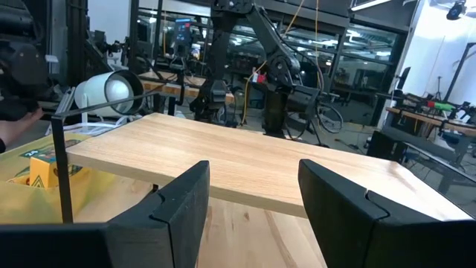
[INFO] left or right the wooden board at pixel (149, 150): left
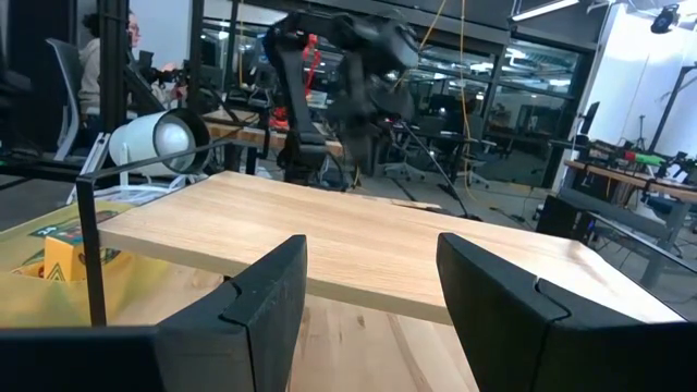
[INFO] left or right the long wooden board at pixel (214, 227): left
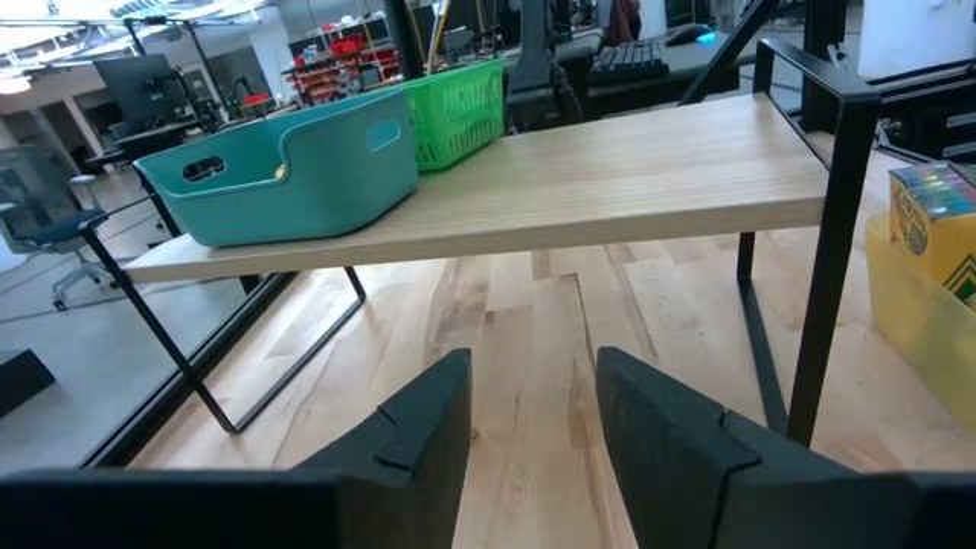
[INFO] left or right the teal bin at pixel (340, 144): left
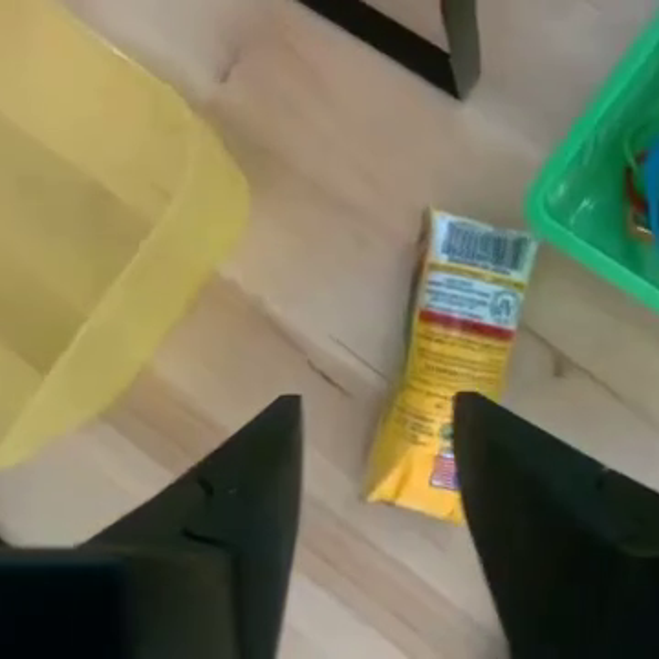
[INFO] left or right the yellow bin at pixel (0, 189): left
